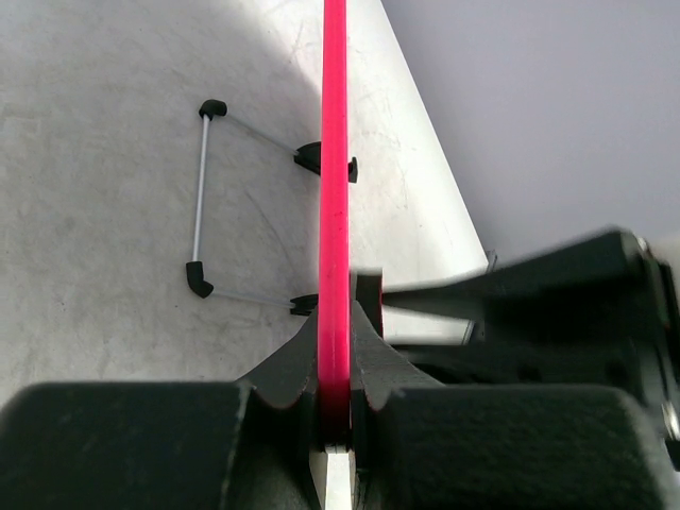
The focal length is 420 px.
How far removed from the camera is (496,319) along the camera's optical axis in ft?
0.69

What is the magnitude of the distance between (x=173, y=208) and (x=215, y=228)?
3.4 centimetres

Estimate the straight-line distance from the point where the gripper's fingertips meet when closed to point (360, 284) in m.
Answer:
0.05

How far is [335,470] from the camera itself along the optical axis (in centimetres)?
34.4

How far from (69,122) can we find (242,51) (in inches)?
7.50

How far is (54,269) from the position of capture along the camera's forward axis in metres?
0.22

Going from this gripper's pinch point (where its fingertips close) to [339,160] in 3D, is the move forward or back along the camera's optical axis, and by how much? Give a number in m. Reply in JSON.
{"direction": "back", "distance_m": 0.049}

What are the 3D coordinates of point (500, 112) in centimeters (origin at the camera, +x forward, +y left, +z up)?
(73.5, -28.2, 26.5)

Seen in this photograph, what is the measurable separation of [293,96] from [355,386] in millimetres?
400

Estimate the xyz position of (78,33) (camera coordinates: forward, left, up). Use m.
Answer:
(0.257, 0.165, 0.142)

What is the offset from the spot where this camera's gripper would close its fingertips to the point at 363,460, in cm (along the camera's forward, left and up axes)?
(-9.3, -0.5, -1.0)

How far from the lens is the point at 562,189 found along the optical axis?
0.76 metres

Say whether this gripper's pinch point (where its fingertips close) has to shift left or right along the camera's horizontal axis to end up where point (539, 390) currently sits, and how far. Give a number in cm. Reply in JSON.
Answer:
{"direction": "right", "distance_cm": 1.8}

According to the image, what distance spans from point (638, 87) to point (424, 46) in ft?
1.14

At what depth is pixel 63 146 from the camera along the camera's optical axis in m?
0.23

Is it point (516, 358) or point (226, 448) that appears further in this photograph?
point (516, 358)

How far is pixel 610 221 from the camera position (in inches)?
29.44

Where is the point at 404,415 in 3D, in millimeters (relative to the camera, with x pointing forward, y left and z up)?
(34, -5, -13)

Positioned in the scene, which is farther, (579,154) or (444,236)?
(579,154)

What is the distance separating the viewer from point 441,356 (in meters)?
0.19

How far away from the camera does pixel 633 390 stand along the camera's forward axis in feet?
0.50

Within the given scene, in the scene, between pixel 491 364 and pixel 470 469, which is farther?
pixel 491 364

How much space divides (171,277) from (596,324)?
0.784 feet

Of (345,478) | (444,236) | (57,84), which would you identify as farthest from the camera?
(444,236)

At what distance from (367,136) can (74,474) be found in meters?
0.54

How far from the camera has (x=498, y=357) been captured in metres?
0.18

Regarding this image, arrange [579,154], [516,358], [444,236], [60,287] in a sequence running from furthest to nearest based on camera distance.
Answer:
[579,154] → [444,236] → [60,287] → [516,358]
